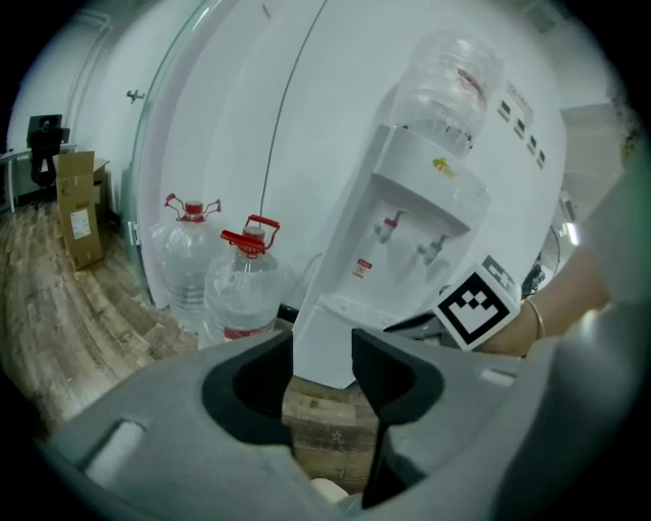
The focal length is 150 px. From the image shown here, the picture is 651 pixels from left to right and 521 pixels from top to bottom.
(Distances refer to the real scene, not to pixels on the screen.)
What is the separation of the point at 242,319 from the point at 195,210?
388mm

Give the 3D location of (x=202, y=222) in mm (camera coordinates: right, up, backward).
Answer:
(-415, 121, -440)

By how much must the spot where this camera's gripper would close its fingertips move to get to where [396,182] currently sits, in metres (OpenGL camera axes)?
(0.125, 0.192, -0.141)

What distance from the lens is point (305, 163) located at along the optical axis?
500 millimetres

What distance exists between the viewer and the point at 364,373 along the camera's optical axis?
0.077 m

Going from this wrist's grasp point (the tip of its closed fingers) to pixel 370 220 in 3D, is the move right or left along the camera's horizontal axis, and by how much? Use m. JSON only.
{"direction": "right", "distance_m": 0.092}

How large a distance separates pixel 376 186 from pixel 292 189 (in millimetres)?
365

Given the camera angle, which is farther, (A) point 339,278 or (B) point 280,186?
(B) point 280,186

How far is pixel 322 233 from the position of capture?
0.598m

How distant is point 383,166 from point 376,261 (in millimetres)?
203

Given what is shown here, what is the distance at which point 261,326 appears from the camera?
1.470 feet

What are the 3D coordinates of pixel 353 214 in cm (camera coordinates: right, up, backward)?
(5.8, 8.5, -29.0)

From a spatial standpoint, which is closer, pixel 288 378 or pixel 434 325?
pixel 288 378

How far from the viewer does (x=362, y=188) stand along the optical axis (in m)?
0.271

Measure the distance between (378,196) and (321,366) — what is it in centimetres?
56.9

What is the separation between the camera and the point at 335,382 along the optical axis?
0.523m

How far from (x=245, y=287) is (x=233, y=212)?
394 mm

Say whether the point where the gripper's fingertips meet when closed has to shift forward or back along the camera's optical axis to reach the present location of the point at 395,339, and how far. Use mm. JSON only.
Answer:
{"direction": "back", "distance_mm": 33}

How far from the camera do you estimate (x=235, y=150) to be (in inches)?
19.13

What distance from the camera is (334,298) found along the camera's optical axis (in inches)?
14.81

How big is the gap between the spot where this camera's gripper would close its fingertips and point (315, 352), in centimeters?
43.5

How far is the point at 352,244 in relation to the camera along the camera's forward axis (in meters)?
0.338

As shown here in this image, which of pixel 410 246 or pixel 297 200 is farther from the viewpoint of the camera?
pixel 297 200

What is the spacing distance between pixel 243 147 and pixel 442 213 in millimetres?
688

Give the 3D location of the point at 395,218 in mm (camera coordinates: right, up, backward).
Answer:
(130, 72, -260)

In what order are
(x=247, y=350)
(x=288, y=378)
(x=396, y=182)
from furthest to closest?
(x=396, y=182) → (x=288, y=378) → (x=247, y=350)

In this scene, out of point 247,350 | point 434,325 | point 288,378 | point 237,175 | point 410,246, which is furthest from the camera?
point 237,175
